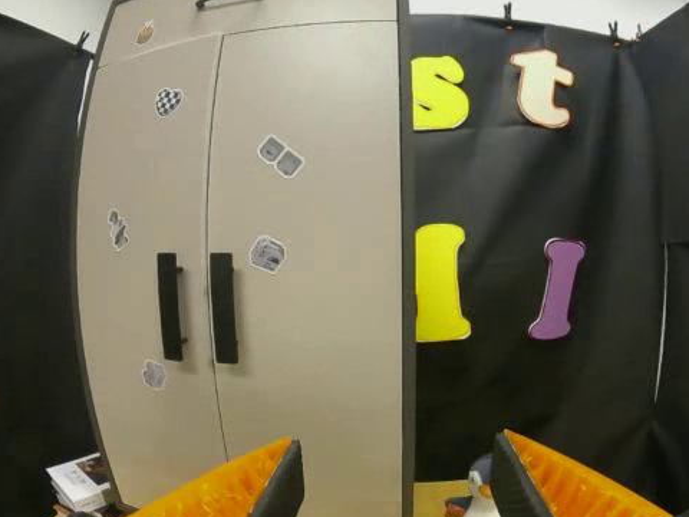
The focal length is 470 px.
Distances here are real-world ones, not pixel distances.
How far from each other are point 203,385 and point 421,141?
2.593ft

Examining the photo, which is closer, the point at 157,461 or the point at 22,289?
the point at 157,461

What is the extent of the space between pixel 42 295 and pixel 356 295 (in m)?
1.117

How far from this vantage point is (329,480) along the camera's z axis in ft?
1.658

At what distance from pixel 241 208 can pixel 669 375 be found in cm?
121.1

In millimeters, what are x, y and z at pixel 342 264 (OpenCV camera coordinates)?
(-3, 8, 506)

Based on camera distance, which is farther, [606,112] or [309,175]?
[606,112]

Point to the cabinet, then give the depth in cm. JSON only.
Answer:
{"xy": [247, 247], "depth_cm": 50.8}

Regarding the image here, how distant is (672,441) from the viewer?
0.931 metres

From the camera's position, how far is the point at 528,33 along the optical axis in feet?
3.572

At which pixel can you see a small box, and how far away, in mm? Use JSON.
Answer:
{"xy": [82, 480], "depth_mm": 658}

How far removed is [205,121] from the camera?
0.523 meters

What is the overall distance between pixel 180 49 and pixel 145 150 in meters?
0.171

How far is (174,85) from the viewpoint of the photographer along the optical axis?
0.540m

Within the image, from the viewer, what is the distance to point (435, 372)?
3.292 feet

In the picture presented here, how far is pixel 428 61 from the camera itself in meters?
1.060

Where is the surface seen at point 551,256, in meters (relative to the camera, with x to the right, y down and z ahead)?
(0.507, -0.008, 1.035)

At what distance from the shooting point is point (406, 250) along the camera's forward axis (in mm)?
506

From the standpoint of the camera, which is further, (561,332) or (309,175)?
(561,332)
